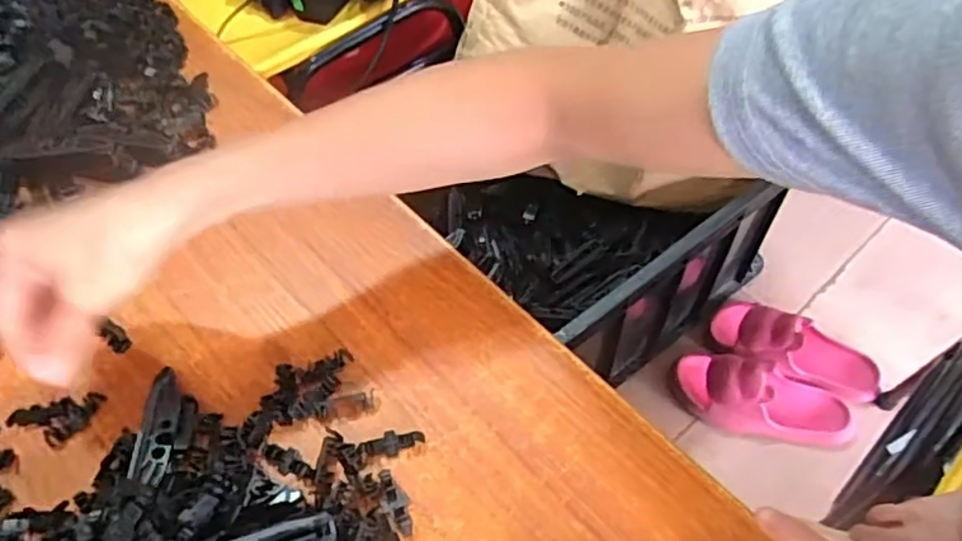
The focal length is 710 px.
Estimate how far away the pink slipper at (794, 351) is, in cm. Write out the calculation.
Opposite edges: (714, 315), (880, 387)
Actual size parallel to the image plane ~ 25.3 cm
Apparent size = sqrt((880 - 714)**2 + (387 - 315)**2) = 181 px
Distance = focal length * actual size / apparent size = 710 * 25.3 / 181 = 99.2 cm
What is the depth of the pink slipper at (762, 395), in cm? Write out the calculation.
Opposite edges: (673, 386), (852, 414)
Actual size parallel to the image plane ~ 24.8 cm
Apparent size = sqrt((852 - 673)**2 + (414 - 386)**2) = 181 px
Distance = focal length * actual size / apparent size = 710 * 24.8 / 181 = 97.3 cm
